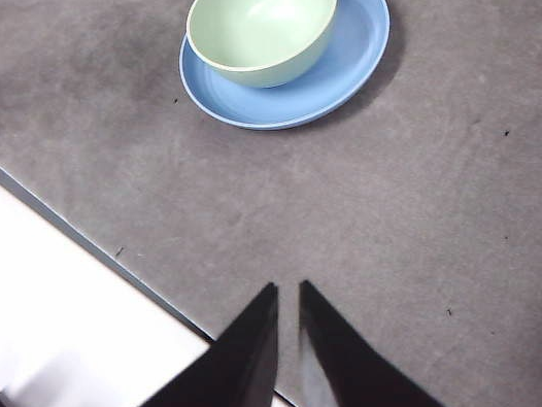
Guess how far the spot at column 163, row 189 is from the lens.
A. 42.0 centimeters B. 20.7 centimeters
A. 42.0 centimeters
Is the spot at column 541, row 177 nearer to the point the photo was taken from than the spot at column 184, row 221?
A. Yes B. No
A. Yes
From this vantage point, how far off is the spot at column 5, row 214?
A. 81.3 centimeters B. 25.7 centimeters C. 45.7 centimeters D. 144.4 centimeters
C. 45.7 centimeters
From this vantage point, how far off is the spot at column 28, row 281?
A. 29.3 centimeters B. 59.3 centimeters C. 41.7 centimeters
C. 41.7 centimeters
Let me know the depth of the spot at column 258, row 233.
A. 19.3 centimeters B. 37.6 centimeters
B. 37.6 centimeters
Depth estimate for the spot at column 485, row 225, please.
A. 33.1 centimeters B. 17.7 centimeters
A. 33.1 centimeters
